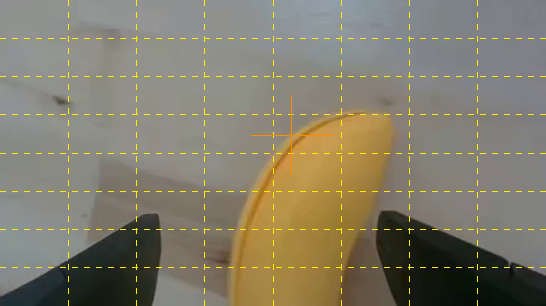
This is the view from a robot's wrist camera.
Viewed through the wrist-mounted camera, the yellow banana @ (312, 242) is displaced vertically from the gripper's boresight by 1 centimeter down.
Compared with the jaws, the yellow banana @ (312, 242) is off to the right.
